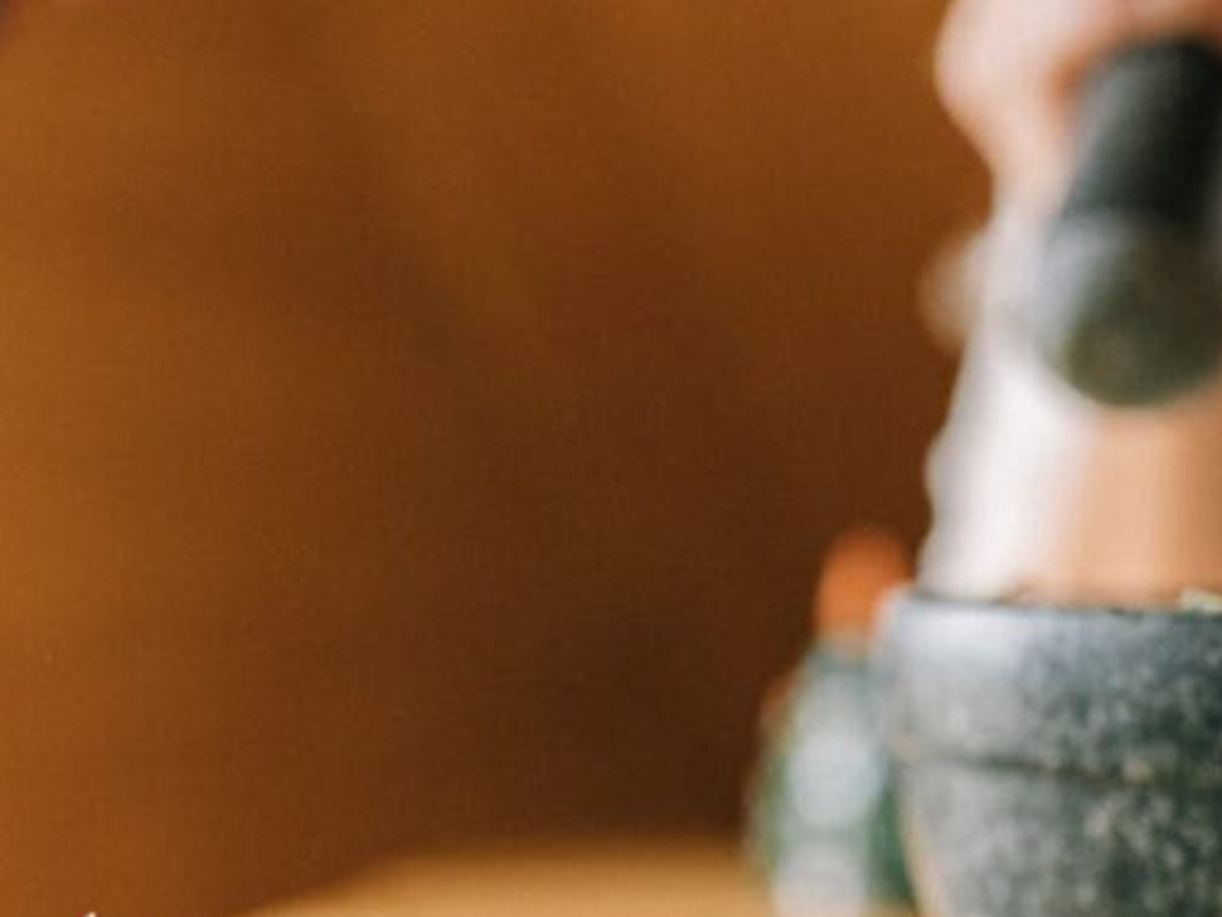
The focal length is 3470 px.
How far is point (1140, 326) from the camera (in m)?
0.584
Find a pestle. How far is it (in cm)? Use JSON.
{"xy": [1148, 226], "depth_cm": 58.2}
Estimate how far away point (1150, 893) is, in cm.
48.4
